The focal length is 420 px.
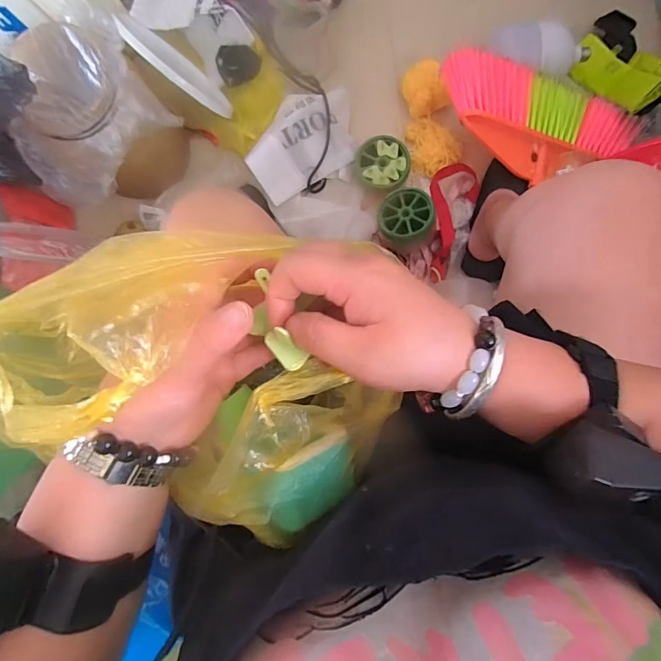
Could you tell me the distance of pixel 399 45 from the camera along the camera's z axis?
0.81 m

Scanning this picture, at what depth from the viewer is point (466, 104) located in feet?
2.18

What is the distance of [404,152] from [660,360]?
0.58 metres

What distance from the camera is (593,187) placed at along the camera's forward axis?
36.7 centimetres

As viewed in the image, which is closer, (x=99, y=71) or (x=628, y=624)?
(x=628, y=624)

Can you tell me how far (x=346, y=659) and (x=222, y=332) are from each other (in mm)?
151

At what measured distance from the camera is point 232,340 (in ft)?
0.71

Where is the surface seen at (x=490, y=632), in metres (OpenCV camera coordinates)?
(0.065, 0.122, 0.170)

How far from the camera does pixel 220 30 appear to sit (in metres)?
0.76

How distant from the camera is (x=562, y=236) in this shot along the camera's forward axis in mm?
377

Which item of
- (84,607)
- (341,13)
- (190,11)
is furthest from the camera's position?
(341,13)

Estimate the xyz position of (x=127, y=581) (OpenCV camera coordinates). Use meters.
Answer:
(-0.121, 0.150, 0.260)

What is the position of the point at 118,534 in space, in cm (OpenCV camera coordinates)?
(-12.2, 11.8, 25.1)

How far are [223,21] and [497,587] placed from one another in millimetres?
917

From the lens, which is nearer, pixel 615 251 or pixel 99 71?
pixel 615 251

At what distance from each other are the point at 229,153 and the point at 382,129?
308 millimetres

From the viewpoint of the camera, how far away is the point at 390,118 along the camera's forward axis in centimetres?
82.6

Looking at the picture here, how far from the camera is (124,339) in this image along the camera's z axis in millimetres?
196

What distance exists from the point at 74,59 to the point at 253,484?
672mm

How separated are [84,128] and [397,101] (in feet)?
1.83

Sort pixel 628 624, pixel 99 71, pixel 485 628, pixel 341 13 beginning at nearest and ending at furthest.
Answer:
pixel 628 624
pixel 485 628
pixel 99 71
pixel 341 13

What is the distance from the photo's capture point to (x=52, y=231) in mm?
639

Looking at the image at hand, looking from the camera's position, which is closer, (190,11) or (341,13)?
(190,11)
